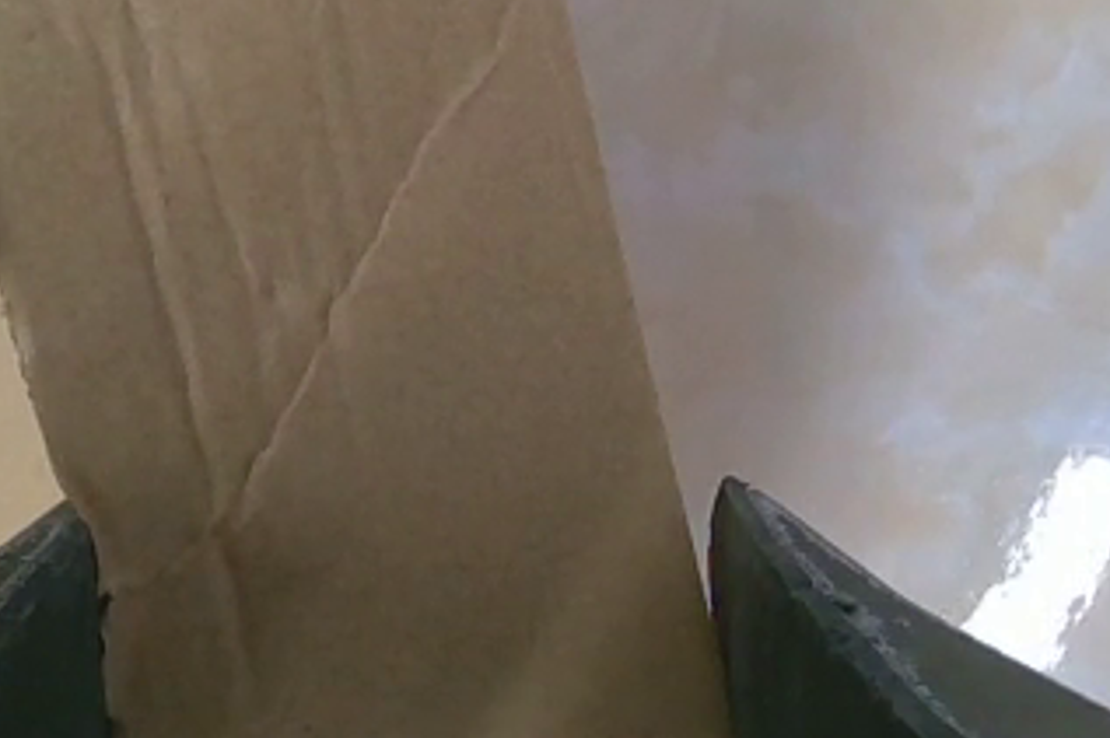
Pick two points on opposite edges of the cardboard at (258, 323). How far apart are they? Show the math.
Actual size ≈ 5.6 cm
Endpoints: (30, 384), (609, 231)
Size in the image = sqrt((609 - 30)^2 + (384 - 231)^2) = 599 px
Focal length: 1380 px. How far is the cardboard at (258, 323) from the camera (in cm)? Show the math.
Distance = focal length * actual size / size in the image = 1380 * 5.6 / 599 = 12.9 cm
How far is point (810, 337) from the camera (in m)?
0.281
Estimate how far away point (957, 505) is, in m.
0.276
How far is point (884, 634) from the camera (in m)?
0.102
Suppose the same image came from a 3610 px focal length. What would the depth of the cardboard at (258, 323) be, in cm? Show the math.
Distance = focal length * actual size / size in the image = 3610 * 5.6 / 599 = 33.7 cm
